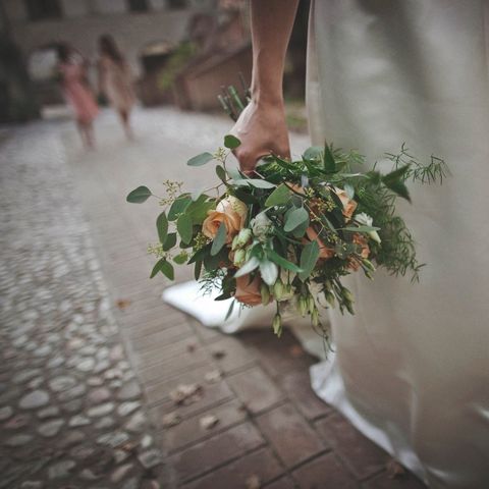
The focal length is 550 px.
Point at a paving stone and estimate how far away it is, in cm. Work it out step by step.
Location: (217, 450)
Edges: (175, 469), (259, 432)
Span in pixels = √((259 − 175)² + (469 − 432)²) = 92 px
Actual span ≈ 17.5 cm
Depth = focal length × actual span ÷ span in pixels = 550 × 17.5 ÷ 92 = 104.6 cm
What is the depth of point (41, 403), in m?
1.226
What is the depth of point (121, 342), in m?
1.443
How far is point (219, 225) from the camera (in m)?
0.691
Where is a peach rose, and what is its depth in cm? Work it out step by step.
Location: (225, 217)
Edges: (205, 235), (243, 203)
Span in pixels = √((243 − 205)² + (235 − 203)²) = 50 px
Actual span ≈ 6.4 cm
Depth = focal length × actual span ÷ span in pixels = 550 × 6.4 ÷ 50 = 70.4 cm
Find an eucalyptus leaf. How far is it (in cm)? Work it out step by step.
Location: (309, 260)
Edges: (302, 280), (314, 241)
Span in pixels = √((314 − 302)² + (280 − 241)²) = 41 px
Actual span ≈ 4.9 cm
Depth = focal length × actual span ÷ span in pixels = 550 × 4.9 ÷ 41 = 65.7 cm
